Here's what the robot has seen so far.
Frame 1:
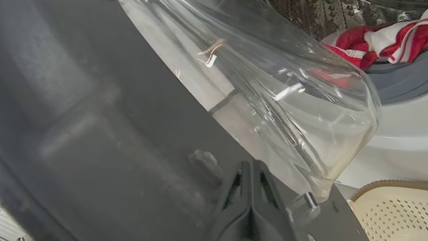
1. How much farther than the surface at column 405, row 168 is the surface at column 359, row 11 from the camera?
7.6 centimetres.
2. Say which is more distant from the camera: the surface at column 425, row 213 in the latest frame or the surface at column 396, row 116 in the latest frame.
The surface at column 425, row 213 in the latest frame.
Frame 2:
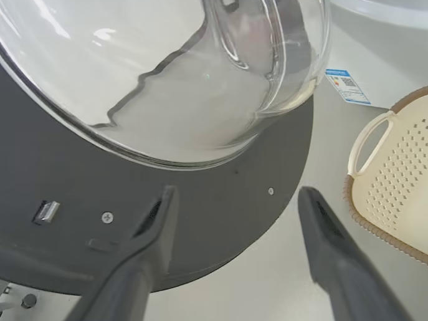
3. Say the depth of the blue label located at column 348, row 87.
58.5 centimetres.
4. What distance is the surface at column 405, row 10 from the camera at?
34.4 centimetres.
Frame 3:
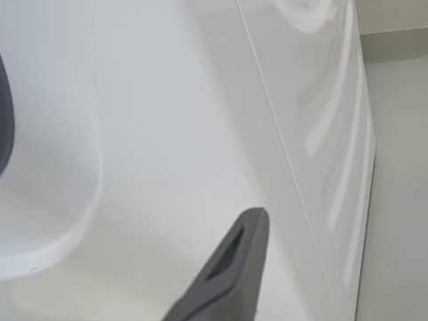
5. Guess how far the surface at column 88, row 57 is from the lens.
23.4 centimetres.
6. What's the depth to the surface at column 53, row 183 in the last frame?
33.3 centimetres.
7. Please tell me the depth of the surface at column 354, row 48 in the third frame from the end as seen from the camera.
37.8 centimetres.
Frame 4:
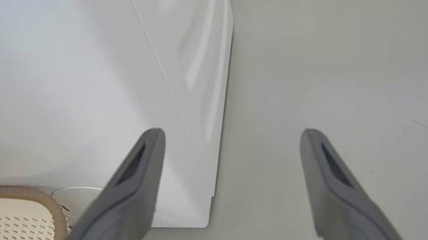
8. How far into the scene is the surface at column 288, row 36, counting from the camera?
58.7 centimetres.
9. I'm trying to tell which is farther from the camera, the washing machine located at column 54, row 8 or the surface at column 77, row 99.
The surface at column 77, row 99.
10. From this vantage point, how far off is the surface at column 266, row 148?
46.4 centimetres.
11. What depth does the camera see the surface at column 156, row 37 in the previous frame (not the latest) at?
20.8 centimetres.
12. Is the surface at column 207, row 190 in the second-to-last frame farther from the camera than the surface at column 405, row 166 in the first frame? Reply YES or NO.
NO.
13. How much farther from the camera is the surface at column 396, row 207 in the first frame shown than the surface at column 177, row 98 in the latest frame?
10.2 centimetres.
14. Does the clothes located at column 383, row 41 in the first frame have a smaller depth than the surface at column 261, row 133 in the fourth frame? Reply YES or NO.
YES.
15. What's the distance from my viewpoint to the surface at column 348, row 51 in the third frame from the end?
47.7 centimetres.
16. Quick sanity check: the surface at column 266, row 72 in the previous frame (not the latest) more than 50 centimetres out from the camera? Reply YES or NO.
NO.
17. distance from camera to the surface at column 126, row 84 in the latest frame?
21.7 centimetres.
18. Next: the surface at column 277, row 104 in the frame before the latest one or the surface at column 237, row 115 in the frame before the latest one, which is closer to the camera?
The surface at column 237, row 115 in the frame before the latest one.
